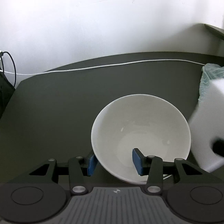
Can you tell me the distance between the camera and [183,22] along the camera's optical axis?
1.197 feet

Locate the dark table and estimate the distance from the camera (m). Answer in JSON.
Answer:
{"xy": [55, 112], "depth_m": 0.305}

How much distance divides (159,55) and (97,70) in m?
0.240

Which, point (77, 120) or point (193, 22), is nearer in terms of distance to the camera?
point (77, 120)

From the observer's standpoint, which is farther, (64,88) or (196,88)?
(64,88)

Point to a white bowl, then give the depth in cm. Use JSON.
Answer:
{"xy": [139, 131], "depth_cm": 19.6}

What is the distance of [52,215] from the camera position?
3.5cm

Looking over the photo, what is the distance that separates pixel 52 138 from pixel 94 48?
1.248ft

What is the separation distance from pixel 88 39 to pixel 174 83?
35.1cm

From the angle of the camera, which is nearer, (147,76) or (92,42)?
(147,76)

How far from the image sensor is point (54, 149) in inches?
9.23

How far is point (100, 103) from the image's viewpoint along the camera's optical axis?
0.298 metres

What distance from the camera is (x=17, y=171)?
0.204 metres

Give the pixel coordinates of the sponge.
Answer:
(218, 124)

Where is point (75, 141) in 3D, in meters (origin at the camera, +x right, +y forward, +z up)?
(-0.072, 0.240, -0.058)

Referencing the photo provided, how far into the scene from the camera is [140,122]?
0.195m

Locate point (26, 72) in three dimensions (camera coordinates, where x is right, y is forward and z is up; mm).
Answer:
(-422, 515, 198)

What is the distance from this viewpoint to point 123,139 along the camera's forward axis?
18.7cm

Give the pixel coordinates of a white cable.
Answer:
(115, 65)

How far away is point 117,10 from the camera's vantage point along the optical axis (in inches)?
14.02

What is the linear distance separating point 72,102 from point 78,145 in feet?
0.410
